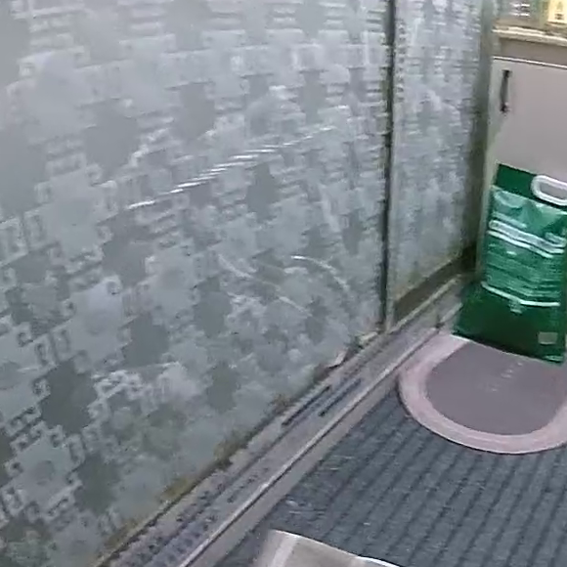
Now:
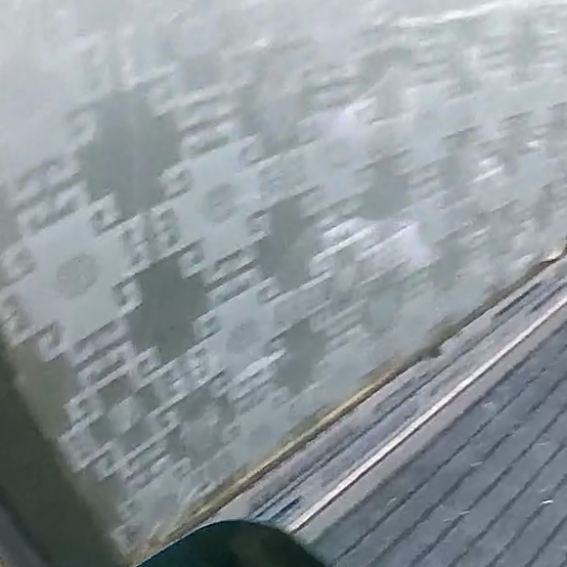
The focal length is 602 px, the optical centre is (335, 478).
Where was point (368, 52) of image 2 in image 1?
[108, 237]
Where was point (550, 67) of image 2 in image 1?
[294, 201]
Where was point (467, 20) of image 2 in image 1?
[195, 187]
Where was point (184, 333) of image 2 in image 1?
out of view
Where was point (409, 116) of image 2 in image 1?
[154, 278]
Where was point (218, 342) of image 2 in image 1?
[24, 480]
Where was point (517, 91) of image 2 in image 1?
[261, 230]
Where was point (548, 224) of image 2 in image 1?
[324, 335]
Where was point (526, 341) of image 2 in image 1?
[323, 440]
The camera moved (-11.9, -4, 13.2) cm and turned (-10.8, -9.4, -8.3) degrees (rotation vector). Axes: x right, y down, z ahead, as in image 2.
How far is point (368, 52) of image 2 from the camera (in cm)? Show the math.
In image 1: (108, 237)
Lens distortion: too large to triangulate
Depth ≈ 36.3 cm
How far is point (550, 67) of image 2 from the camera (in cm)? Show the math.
In image 1: (294, 201)
Lens distortion: too large to triangulate
Depth ≈ 53.0 cm
